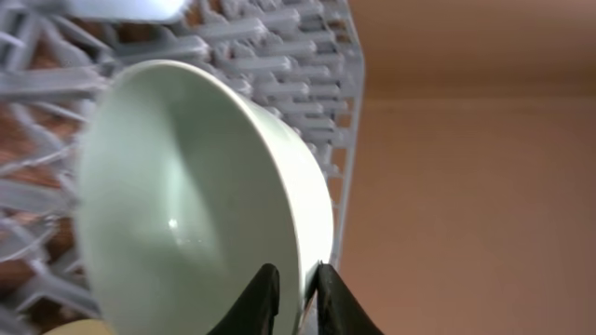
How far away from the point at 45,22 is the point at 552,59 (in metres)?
0.684

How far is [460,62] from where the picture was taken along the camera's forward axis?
56.1 cm

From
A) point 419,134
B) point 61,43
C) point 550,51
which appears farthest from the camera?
point 419,134

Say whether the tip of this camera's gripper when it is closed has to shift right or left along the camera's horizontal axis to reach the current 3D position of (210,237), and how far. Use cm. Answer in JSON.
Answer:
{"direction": "left", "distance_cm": 4.3}

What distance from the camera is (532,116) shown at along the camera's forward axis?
1.992 feet

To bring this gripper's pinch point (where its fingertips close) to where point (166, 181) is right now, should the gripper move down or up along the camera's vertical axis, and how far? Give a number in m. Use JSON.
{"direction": "up", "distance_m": 0.027}

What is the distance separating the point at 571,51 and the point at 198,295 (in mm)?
652

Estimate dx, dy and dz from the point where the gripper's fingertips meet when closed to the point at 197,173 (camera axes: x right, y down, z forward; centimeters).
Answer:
(-4.8, -3.1, 5.4)

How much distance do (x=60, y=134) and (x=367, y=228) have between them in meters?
0.606

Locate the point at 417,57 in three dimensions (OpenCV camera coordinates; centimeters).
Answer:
(23.3, -20.8, 57.0)

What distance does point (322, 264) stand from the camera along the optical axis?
9.0 centimetres

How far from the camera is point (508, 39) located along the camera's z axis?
1.583 feet

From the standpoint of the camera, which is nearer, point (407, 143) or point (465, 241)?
point (465, 241)

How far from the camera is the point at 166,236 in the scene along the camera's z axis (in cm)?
15.1

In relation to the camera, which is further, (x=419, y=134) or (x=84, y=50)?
(x=419, y=134)

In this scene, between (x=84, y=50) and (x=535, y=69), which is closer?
(x=84, y=50)

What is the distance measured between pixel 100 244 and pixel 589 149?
2.522ft

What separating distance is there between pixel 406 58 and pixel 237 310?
0.608 meters

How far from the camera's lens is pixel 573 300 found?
0.520 m

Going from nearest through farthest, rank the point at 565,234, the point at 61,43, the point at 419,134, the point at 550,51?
the point at 61,43, the point at 550,51, the point at 565,234, the point at 419,134

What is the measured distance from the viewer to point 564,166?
0.568 meters

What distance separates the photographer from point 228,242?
0.496 ft

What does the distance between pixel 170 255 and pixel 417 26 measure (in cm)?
51.0

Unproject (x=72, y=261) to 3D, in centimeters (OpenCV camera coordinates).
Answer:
(-15.0, 6.4, 20.1)

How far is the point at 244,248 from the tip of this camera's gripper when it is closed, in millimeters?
58

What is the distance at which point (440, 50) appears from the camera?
53.8 centimetres

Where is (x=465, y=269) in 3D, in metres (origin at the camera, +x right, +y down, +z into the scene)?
(0.337, 0.203, 0.593)
